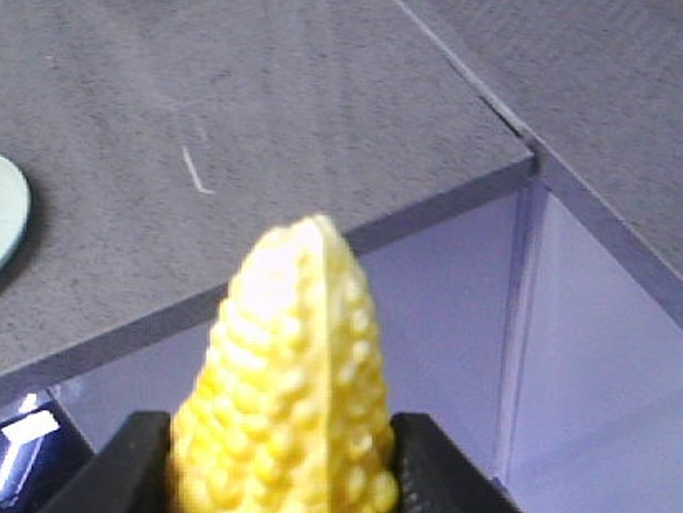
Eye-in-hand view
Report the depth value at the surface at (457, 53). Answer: 30.3 in
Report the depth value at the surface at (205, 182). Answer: 27.6 in
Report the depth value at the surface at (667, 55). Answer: 28.7 in
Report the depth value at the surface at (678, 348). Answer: 24.7 in
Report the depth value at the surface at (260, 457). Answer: 3.9 in
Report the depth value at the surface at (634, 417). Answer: 29.4 in
